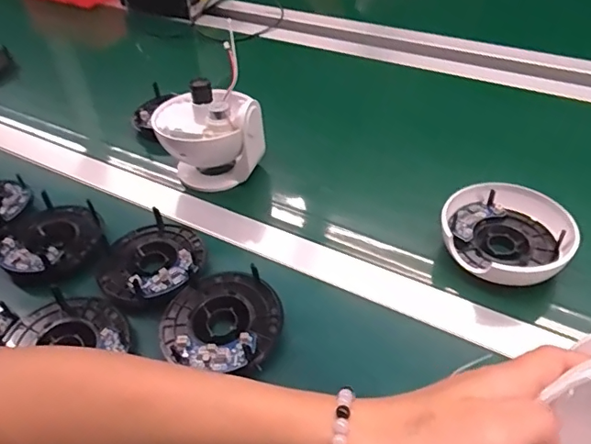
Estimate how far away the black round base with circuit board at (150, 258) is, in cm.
48.5
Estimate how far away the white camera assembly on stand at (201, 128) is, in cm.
59.0
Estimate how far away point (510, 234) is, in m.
0.464
